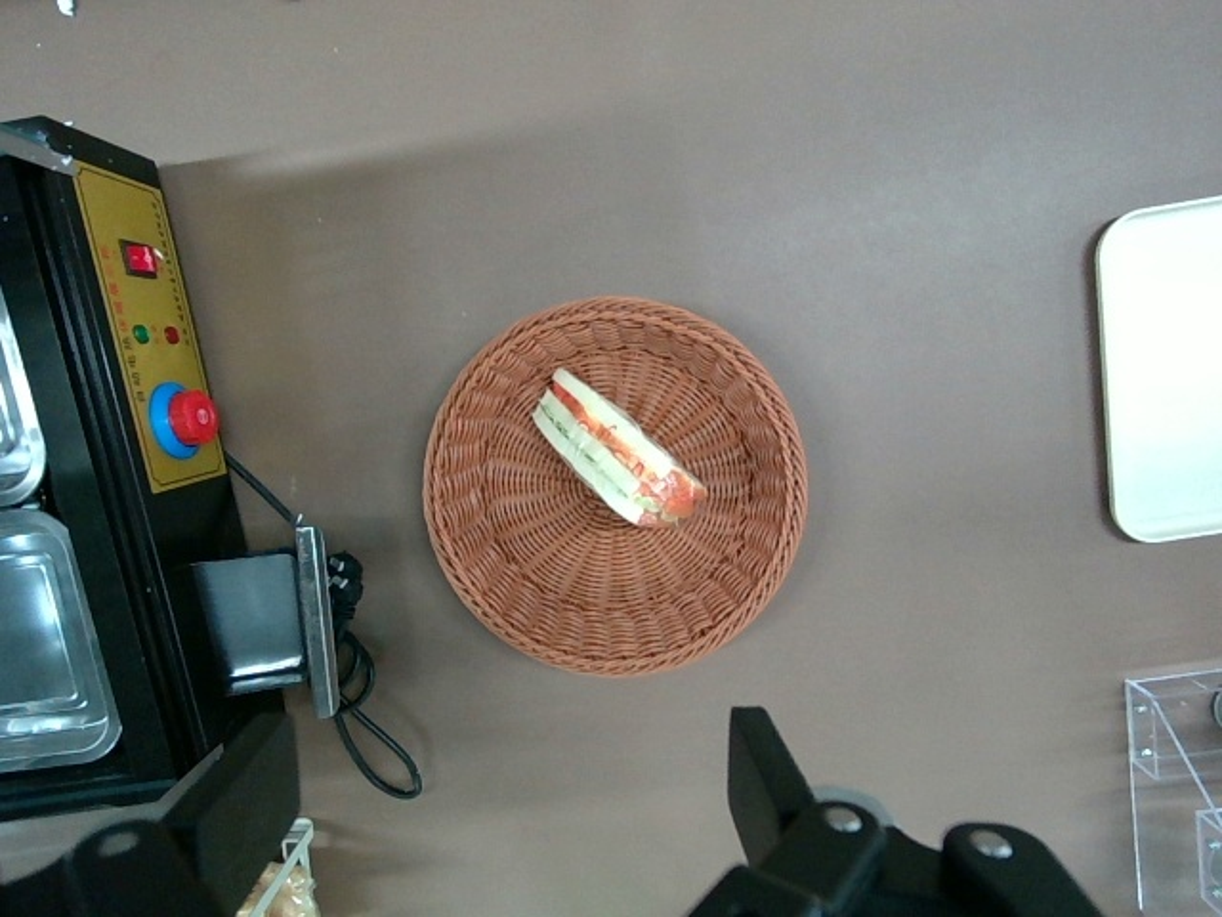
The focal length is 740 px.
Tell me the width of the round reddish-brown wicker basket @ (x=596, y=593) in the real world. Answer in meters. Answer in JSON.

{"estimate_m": 0.292}

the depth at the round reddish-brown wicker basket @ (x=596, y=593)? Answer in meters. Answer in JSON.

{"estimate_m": 0.618}

